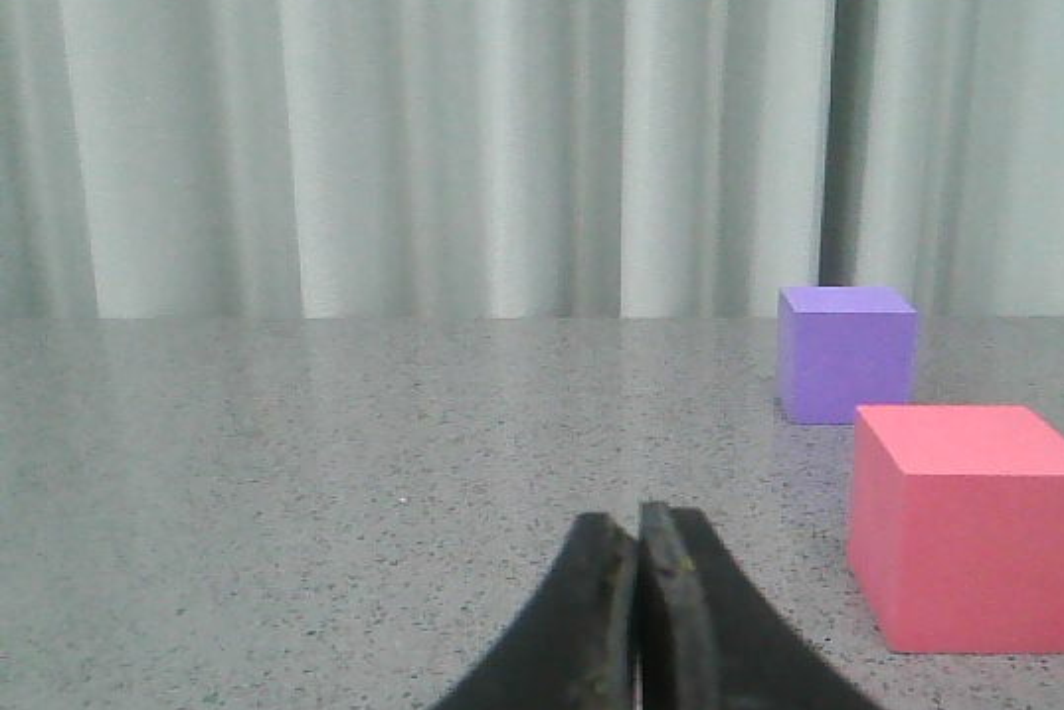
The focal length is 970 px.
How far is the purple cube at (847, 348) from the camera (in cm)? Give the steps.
Real size ≈ 7.2 cm
Opposite edges: (847, 287), (847, 422)
Size in the image = 422 - 287 = 135 px
Distance from the camera = focal length * real size / size in the image = 970 * 7.2 / 135 = 51.7 cm
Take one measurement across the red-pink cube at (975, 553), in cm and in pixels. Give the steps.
Real size ≈ 8.1 cm
Opposite edges: (975, 406), (975, 651)
Size in the image = 651 - 406 = 245 px
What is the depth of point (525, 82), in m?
0.67
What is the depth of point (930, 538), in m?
0.29
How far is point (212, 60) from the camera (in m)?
0.69
